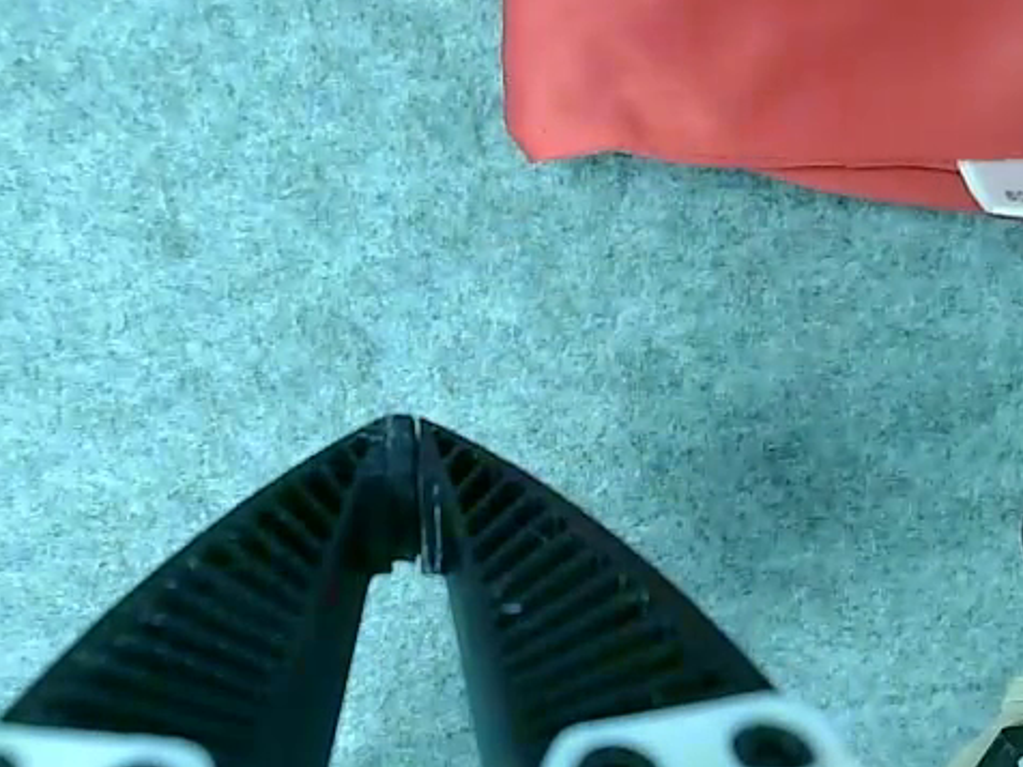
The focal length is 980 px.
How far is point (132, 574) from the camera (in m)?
0.26
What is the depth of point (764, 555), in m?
0.26
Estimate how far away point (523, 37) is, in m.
0.20
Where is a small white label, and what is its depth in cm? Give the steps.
Position in the image: (1011, 187)
Edge pixels: (1009, 160), (1009, 218)
Span in the image = 218 - 160 = 58 px
Real span ≈ 1.3 cm
Depth = focal length × real span / span in the image = 980 × 1.3 / 58 = 22.0 cm
